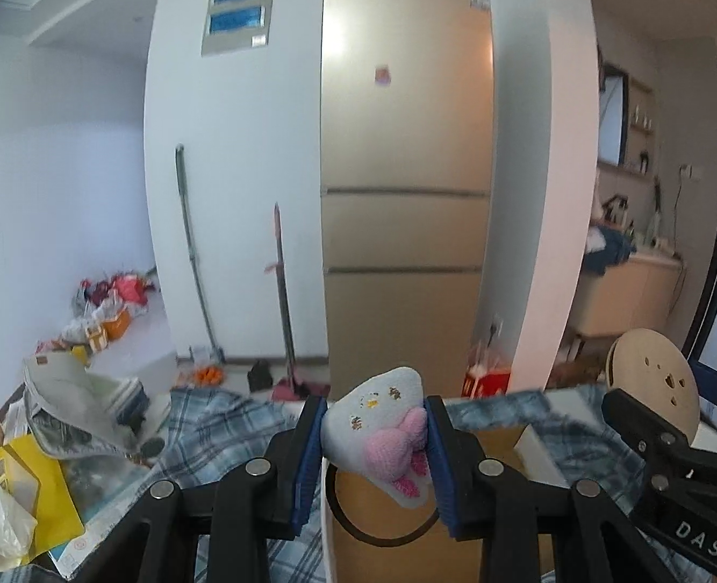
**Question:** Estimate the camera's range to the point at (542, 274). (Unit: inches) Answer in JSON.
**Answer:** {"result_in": 45.2}

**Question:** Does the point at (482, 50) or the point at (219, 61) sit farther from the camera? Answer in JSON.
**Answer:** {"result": "point at (219, 61)"}

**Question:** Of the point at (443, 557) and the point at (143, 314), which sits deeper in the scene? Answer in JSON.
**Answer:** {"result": "point at (143, 314)"}

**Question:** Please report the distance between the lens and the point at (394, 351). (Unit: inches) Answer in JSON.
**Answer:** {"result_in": 45.8}

